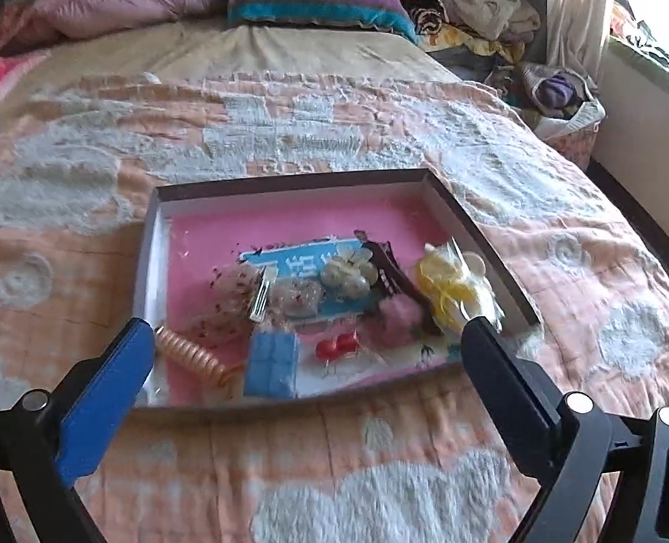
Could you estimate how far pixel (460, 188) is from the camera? 17.8 in
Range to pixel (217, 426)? 9.0 in
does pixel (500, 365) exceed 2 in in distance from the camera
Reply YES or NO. YES
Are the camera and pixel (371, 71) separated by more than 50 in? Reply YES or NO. NO
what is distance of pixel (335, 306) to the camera 12.2 in
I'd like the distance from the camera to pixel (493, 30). 52.8 in
